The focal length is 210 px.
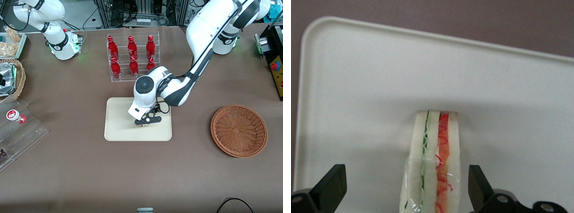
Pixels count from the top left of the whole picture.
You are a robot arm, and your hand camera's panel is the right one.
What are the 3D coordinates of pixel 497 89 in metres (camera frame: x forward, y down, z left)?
(0.247, -0.020, -0.075)

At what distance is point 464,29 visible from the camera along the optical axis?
0.764 feet

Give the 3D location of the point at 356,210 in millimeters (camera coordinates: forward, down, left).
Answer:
(270, 135, 99)

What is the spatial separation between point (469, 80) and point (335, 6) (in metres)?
0.171

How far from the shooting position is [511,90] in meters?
0.248

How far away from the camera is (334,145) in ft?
0.829

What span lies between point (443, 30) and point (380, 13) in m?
0.073

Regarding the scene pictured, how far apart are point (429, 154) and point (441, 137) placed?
0.025m

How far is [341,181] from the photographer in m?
0.141

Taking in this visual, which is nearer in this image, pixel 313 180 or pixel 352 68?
pixel 352 68

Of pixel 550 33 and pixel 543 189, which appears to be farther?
pixel 543 189

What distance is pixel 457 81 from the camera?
0.798 feet

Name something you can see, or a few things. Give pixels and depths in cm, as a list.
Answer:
- cream tray (359,77): 23.8 cm
- sandwich (434,174): 18.0 cm

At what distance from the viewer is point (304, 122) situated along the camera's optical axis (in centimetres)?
24.5

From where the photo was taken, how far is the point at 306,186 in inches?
10.29

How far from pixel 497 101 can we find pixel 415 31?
4.93 inches

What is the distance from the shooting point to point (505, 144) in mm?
261
